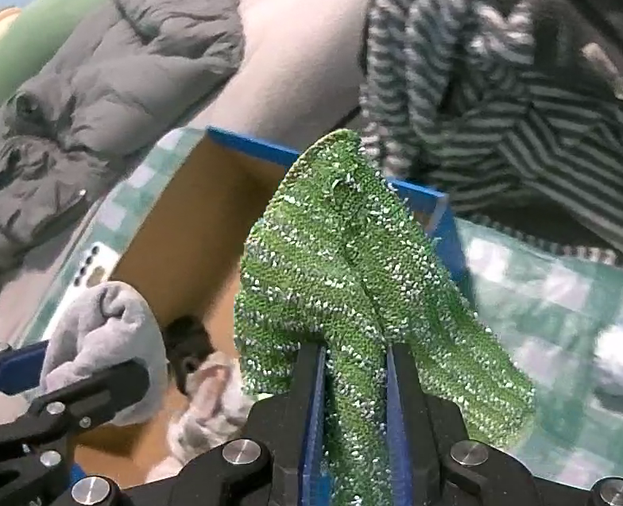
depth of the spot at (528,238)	22.6 in
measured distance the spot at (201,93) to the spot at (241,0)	14.4 in
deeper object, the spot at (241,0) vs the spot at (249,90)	The spot at (241,0)
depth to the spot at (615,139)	17.5 in
